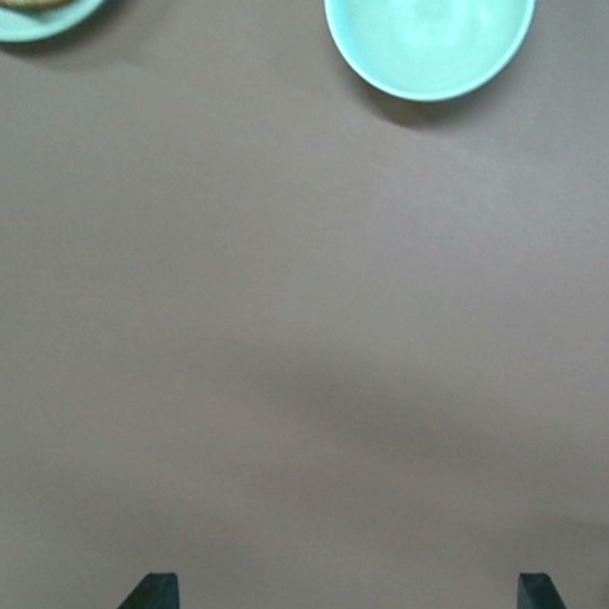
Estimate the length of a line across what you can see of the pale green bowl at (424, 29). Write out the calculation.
True span ~ 12.6 cm
Opposite edges: (331, 31), (526, 31)
Span in the image = 526 - 331 = 195 px
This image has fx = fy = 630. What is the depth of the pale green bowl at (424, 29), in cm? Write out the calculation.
Depth = focal length * true span / span in the image = 630 * 12.6 / 195 = 40.7 cm
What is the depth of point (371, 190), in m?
0.47
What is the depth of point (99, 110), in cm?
47.2
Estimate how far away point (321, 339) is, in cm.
48.6
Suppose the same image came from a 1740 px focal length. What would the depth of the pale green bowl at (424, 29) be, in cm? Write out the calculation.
Depth = focal length * true span / span in the image = 1740 * 12.6 / 195 = 112.4 cm
